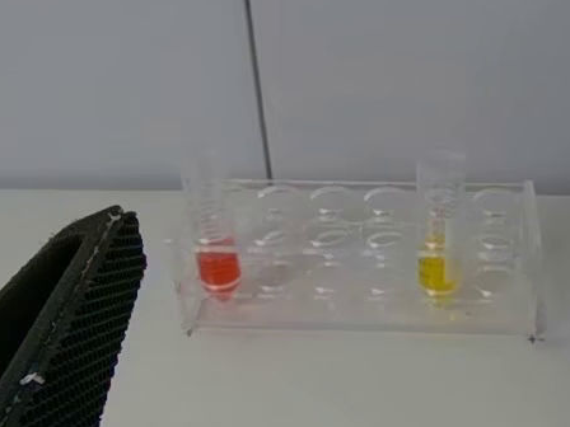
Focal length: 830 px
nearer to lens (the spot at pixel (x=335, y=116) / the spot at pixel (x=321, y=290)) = spot at pixel (x=321, y=290)
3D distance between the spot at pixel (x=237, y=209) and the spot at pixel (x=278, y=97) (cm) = 9.5
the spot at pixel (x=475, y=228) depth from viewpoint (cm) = 60.6
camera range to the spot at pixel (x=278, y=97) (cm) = 67.2
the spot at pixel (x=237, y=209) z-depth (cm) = 67.6
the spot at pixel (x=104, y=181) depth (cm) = 74.3
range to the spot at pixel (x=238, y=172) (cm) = 72.2
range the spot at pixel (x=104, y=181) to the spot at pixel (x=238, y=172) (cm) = 11.7
